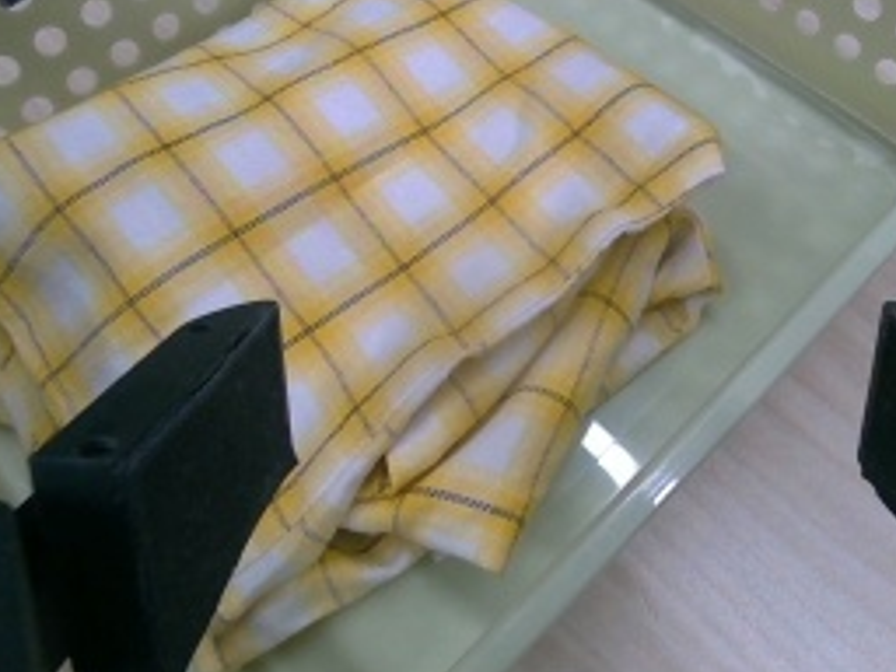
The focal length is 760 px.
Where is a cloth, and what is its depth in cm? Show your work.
Pixel: (390, 162)
Endpoints: (126, 81), (549, 485)
Apparent size = √((549 - 126)² + (485 - 81)²) = 585 px
Real size ≈ 15.5 cm
Depth = focal length × real size / apparent size = 760 × 15.5 / 585 = 20.1 cm
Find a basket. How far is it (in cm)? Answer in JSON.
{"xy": [859, 47], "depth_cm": 23.5}
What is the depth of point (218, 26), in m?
0.247
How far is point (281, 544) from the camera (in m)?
0.170
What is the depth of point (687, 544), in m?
0.196
